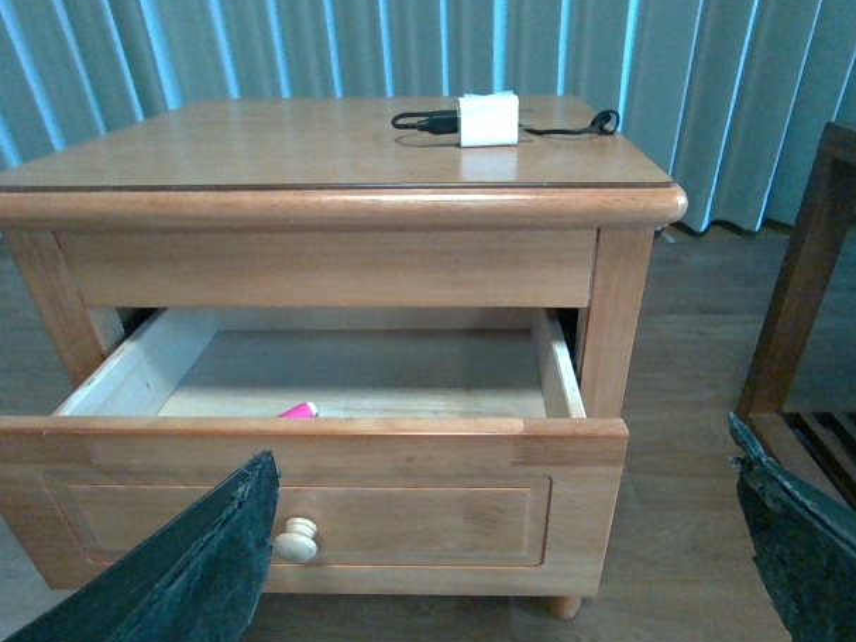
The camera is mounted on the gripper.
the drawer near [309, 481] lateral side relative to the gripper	Left.
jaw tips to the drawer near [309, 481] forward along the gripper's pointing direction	0.162 m.
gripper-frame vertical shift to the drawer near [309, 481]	Down by 0.163 m.
